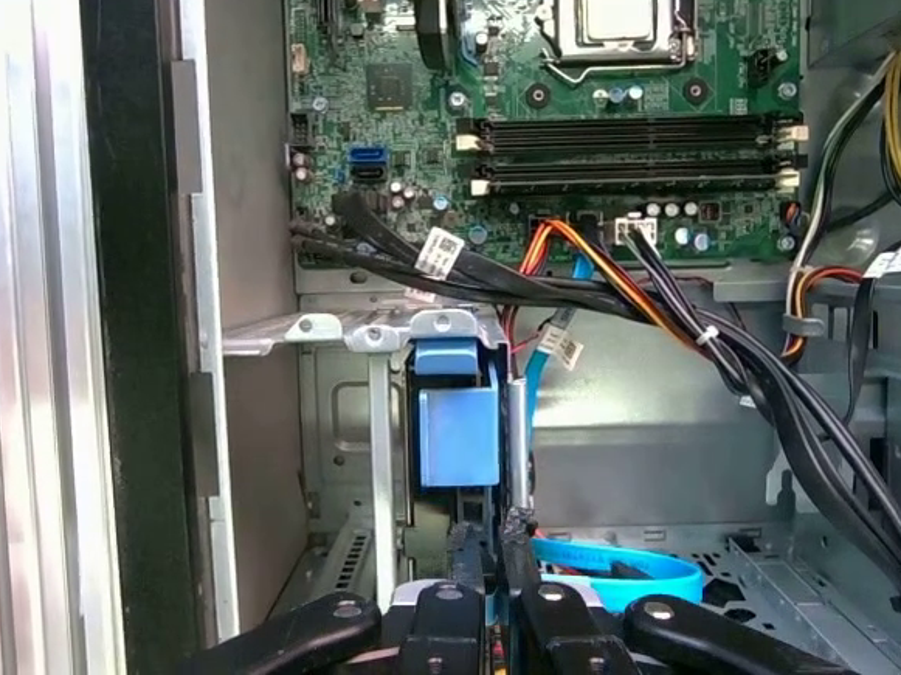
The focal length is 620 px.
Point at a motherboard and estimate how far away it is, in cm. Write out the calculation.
Position in the image: (493, 81)
Edges: (289, 96), (799, 96)
Size in pixels = 799 - 289 = 510 px
Actual size ≈ 24.4 cm
Distance from the camera = focal length × actual size / size in pixels = 620 × 24.4 / 510 = 29.7 cm
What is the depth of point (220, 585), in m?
0.157
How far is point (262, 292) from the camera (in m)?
0.250
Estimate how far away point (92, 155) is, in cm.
14.3
